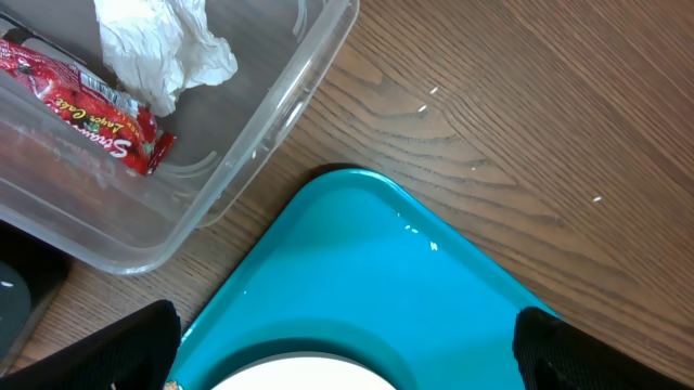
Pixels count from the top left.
(1) Give me the side offset to the red wrapper, measured from the fingertips. In cm, please. Number only. Use signs: + is left.
Solution: 14.3
(2) How far ahead of the fingertips, along the approach axis, is the white paper wad in cm? Number only.
Solution: 12.1
(3) Robot, how far forward along the tool axis is the red wrapper from your fingertips in cm? Number only.
Solution: 12.1
